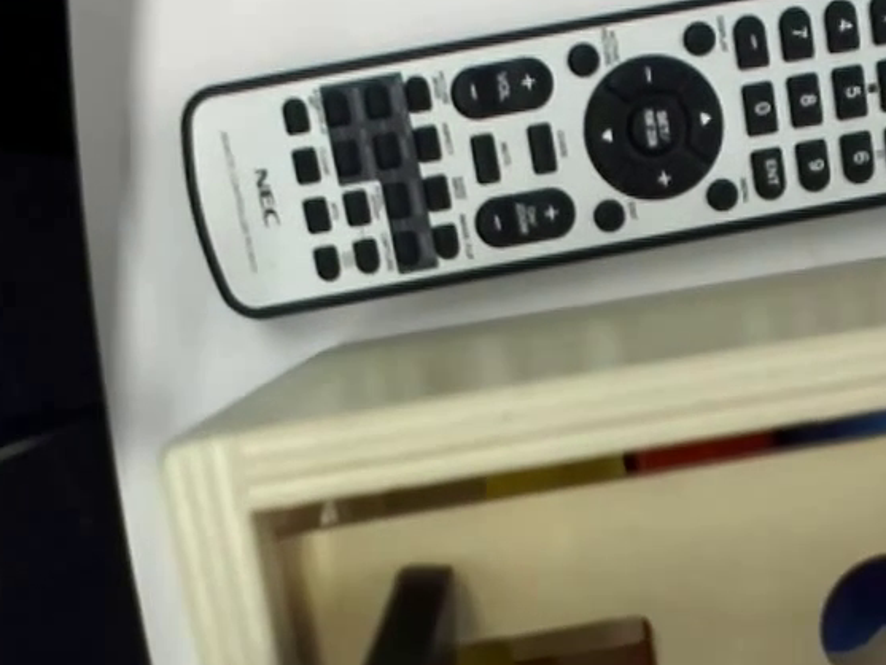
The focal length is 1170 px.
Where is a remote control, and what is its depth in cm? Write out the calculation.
Pixel: (470, 159)
Edges: (643, 10), (683, 237)
Apparent size = sqrt((683 - 643)^2 + (237 - 10)^2) = 230 px
Physical size ≈ 4.7 cm
Distance from the camera = focal length * physical size / apparent size = 1170 * 4.7 / 230 = 23.9 cm
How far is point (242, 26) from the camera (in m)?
0.255
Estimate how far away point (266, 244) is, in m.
0.241
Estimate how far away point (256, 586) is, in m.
0.146
